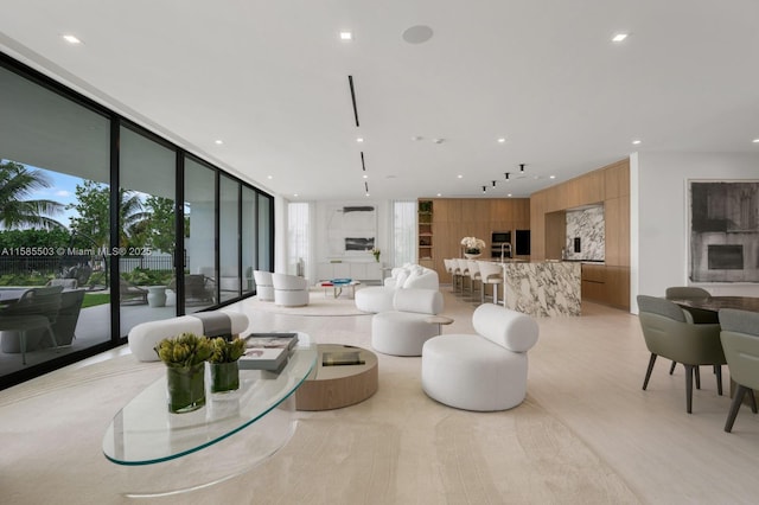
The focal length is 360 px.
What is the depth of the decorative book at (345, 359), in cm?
316.0
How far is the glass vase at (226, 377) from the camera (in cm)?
199.0
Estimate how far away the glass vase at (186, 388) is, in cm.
177.6
